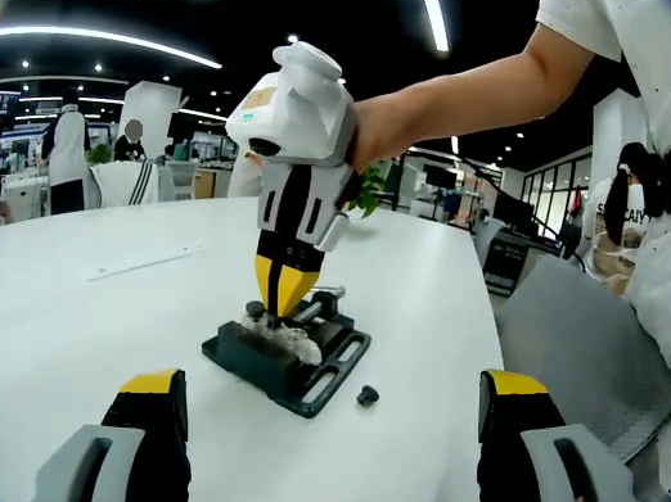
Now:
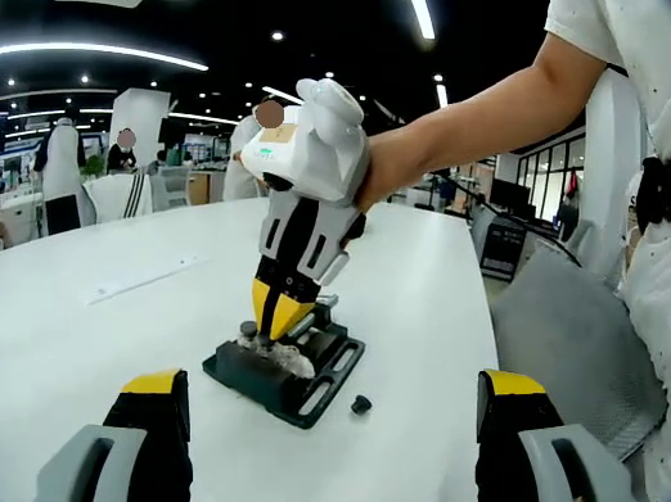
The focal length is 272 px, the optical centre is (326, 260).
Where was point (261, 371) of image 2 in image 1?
[265, 354]
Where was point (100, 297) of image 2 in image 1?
[101, 275]
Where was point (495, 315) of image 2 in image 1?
[499, 318]
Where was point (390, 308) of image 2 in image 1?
[394, 306]
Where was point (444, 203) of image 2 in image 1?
[447, 216]
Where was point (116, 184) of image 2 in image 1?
[123, 170]
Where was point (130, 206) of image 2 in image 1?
[136, 193]
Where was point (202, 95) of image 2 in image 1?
[213, 93]
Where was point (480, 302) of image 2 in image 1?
[483, 304]
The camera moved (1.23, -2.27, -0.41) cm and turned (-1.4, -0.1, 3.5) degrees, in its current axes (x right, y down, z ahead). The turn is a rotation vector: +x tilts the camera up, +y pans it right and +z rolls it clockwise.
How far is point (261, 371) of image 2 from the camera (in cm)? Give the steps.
In image 1: (265, 354)
Lens distortion: too large to triangulate
Depth by eye ≈ 22.4 cm
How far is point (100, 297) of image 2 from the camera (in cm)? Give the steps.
In image 1: (101, 275)
Lens distortion: too large to triangulate
Depth by eye ≈ 34.7 cm
